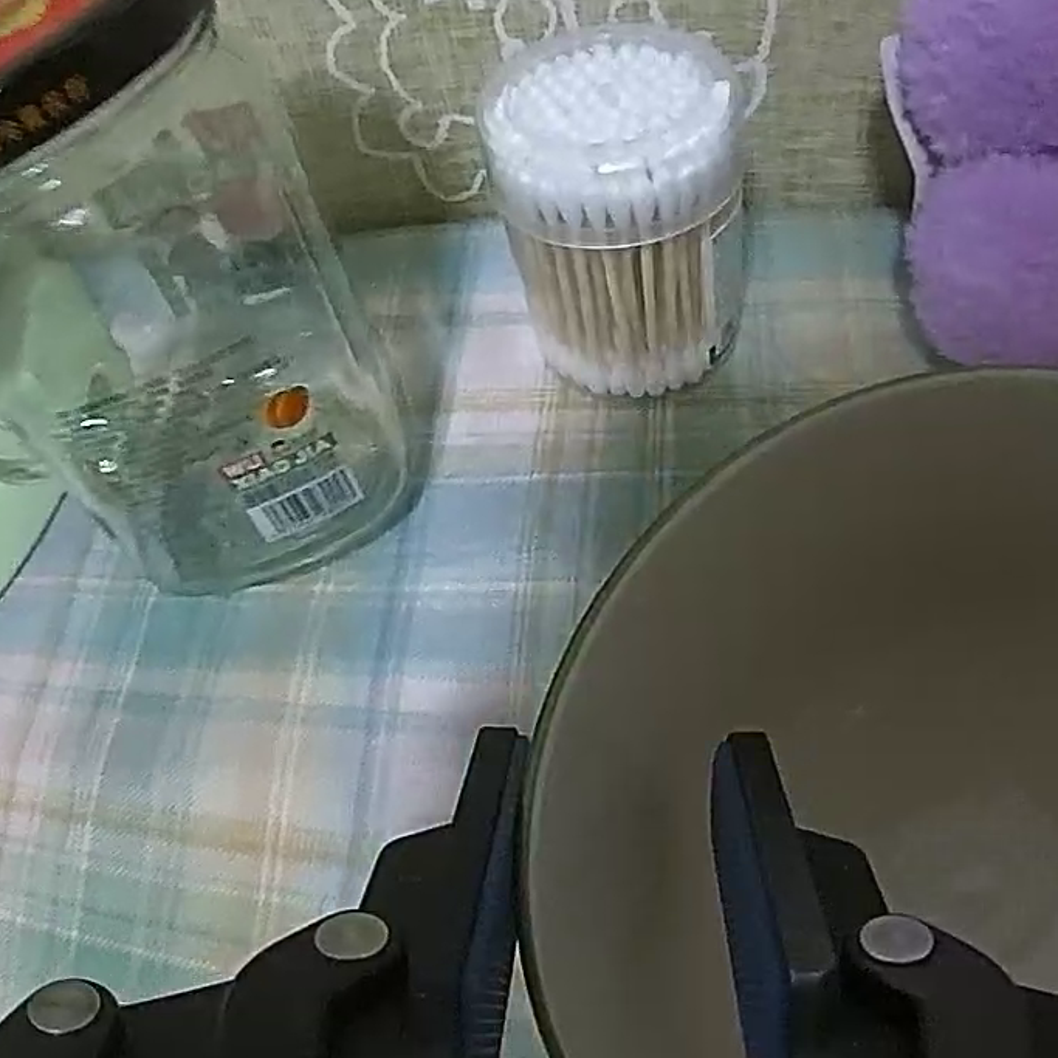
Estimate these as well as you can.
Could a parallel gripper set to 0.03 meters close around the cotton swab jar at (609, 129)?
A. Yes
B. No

B. No

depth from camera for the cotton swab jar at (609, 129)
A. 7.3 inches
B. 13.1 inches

A. 7.3 inches

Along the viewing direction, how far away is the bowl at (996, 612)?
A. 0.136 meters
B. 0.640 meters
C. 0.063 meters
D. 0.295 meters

A. 0.136 meters

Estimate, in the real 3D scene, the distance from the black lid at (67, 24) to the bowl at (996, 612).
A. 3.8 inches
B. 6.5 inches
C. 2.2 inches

B. 6.5 inches

